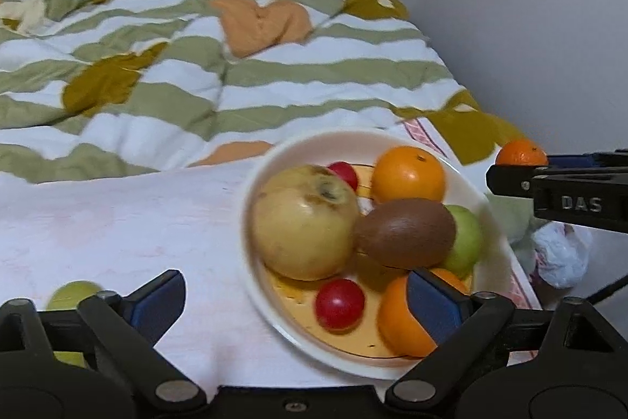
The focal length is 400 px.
| distance from the pear located at (304,224) to the cloth located at (79,228) | 6.7 inches |
| depth at the cloth located at (79,228) | 10.5 inches |
| the bowl located at (291,151) camera distance | 11.9 inches |
| width of the pear located at (304,224) in scene | 2.5 inches |
| depth to the pear located at (304,224) | 8.9 inches |
